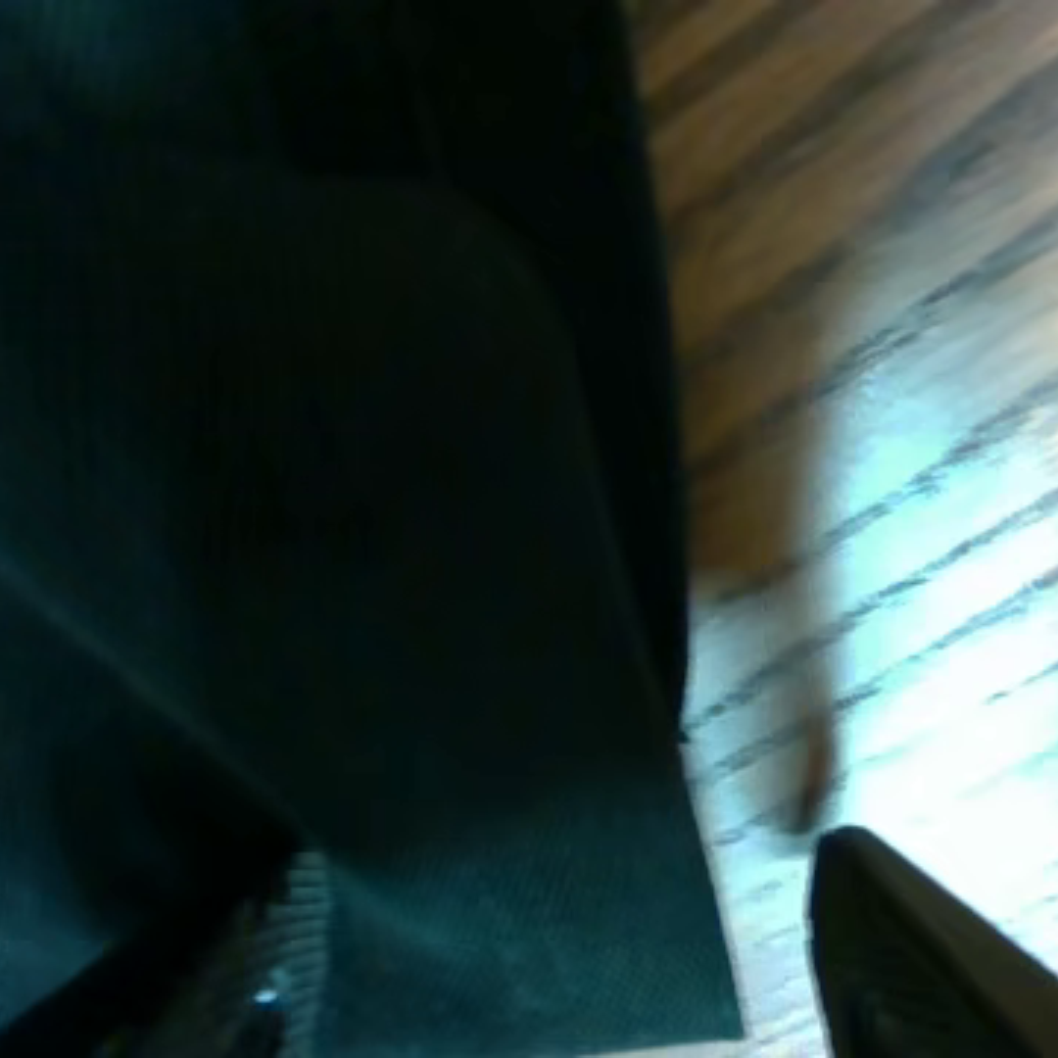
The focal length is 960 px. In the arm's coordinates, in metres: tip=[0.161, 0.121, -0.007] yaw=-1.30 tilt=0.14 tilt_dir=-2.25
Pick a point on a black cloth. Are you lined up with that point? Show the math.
Black cloth: at (157, 556)
Going straight down, the gripper lands at: (562, 874)
Error right in the image: about -0.031 m
Error up in the image: about 0.039 m
Image right, in the arm's axes = (cos(yaw), sin(yaw)) = (cos(-1.30), sin(-1.30)) = (0.267, -0.964)
Image up, in the arm's axes = (-sin(yaw), cos(yaw)) = (0.964, 0.267)
Move = error right * image right + error up * image up = -0.031 * (0.267, -0.964) + 0.039 * (0.964, 0.267) = (0.029, 0.040) m
New position = tip + move = (0.161, 0.121) + (0.029, 0.040) = (0.190, 0.161) m
Length of the move = sqrt(0.029^2 + 0.040^2) = 0.049 m
Lined up (within 0.02 m)? 0.049 >= 0.02, so no
